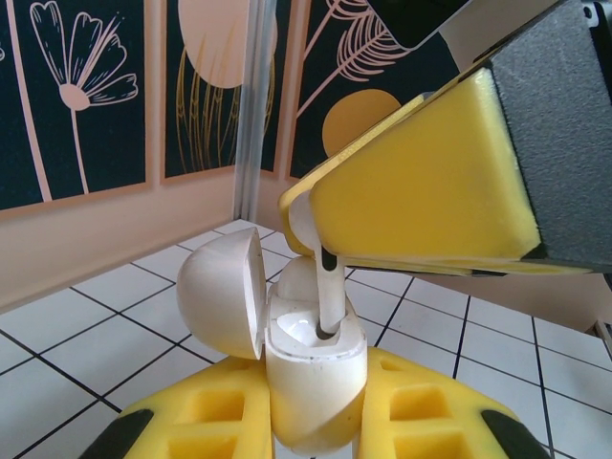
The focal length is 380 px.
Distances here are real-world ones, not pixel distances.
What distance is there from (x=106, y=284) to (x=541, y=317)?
734 millimetres

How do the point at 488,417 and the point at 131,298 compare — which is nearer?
the point at 488,417

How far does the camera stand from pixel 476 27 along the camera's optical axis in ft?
0.43

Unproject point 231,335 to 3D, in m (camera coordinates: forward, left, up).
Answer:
(0.069, 0.013, -0.019)

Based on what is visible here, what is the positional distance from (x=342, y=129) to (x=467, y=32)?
644 mm

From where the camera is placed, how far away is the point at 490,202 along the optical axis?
0.06 metres

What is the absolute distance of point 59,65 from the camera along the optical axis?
47.2cm

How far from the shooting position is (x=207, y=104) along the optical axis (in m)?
0.72

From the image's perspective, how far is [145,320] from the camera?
18.77 inches

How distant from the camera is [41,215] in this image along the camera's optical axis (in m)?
0.50

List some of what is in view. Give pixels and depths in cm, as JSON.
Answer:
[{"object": "white charging case", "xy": [316, 368], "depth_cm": 6.6}]

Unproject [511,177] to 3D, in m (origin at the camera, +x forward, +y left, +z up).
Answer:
(0.061, -0.034, 0.009)

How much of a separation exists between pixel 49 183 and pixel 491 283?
738 mm

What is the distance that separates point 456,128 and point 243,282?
45 mm

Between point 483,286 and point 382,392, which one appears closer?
point 382,392

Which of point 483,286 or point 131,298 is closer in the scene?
point 131,298

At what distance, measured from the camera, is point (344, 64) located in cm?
73.0

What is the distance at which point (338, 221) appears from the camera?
0.07 metres
